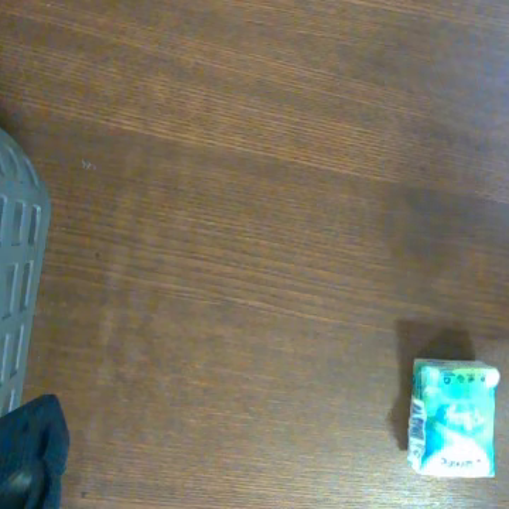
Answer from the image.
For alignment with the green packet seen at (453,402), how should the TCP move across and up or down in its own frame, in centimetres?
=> 10.3 cm right; 14.5 cm down
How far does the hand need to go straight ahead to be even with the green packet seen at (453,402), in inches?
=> 6.1 in
